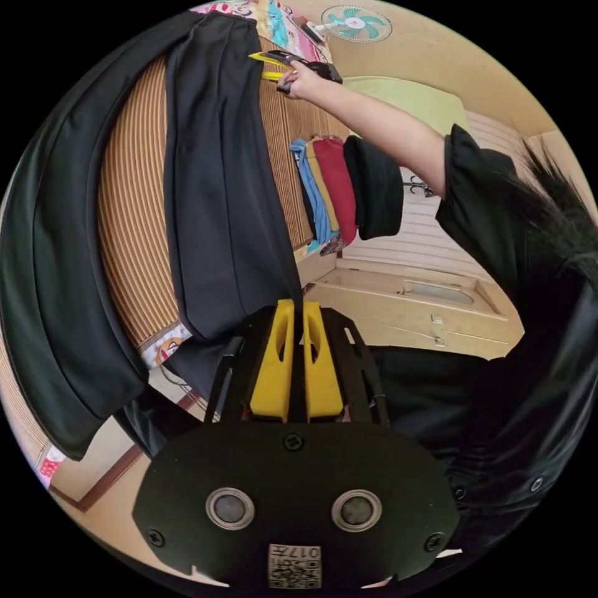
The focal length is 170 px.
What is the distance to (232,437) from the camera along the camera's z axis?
0.146 ft

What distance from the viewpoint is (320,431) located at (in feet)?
0.16

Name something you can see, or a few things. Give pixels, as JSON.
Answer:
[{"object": "black fabric pants", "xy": [218, 187]}, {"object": "brown striped bamboo mat", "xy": [134, 205]}]
